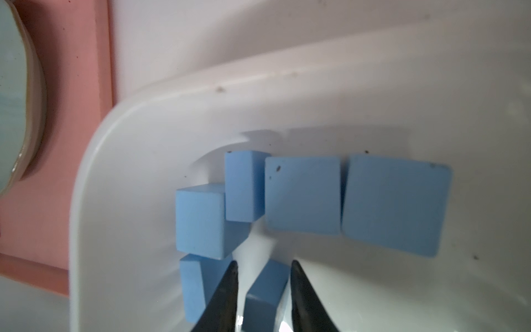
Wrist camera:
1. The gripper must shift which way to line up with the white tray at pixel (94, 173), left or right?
left
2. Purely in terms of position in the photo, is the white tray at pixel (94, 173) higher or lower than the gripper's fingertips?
higher
